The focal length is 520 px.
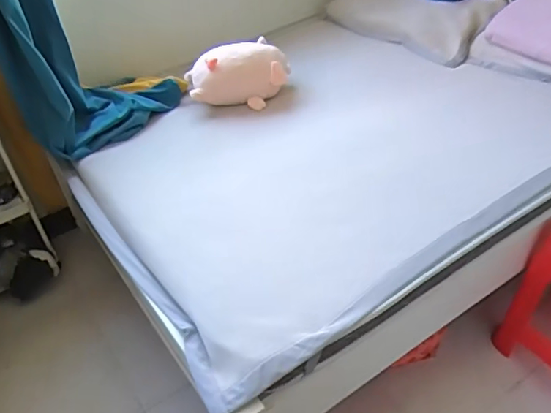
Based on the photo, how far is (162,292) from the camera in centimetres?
123.3

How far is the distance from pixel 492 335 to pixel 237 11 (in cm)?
184.7

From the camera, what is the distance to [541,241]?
1404 mm

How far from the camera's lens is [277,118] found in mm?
1880

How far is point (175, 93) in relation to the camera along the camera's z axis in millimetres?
1950

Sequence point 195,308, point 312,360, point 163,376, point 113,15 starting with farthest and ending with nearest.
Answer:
point 113,15
point 163,376
point 195,308
point 312,360

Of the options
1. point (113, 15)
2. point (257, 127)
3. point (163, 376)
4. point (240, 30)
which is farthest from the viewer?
point (240, 30)

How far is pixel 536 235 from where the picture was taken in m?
1.403

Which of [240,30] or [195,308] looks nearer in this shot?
[195,308]

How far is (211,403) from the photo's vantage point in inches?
39.91

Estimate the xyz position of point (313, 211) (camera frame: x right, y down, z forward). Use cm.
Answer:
(10.7, 1.4, 148.3)

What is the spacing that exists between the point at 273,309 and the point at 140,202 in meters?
0.619

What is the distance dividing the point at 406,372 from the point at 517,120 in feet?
3.121

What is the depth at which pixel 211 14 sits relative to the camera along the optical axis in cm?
253.6

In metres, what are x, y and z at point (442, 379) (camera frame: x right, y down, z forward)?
(0.478, 0.495, 1.510)

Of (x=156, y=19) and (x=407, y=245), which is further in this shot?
(x=156, y=19)

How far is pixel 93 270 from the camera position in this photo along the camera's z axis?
2.037m

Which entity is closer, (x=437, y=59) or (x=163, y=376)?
(x=163, y=376)

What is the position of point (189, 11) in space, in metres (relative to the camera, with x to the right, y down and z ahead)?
(-0.415, -0.938, 2.497)

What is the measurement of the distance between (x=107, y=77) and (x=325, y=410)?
1.713 m

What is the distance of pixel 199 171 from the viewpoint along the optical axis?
1697mm

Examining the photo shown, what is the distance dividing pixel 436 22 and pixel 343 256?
1270 mm

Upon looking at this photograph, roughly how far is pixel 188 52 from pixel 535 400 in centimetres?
205.2
